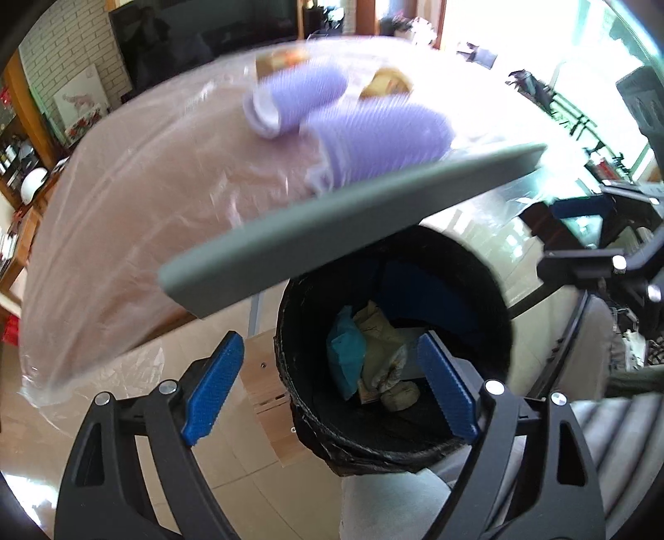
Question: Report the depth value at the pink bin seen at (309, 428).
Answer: not found

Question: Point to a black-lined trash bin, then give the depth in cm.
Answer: (394, 332), 32.8 centimetres

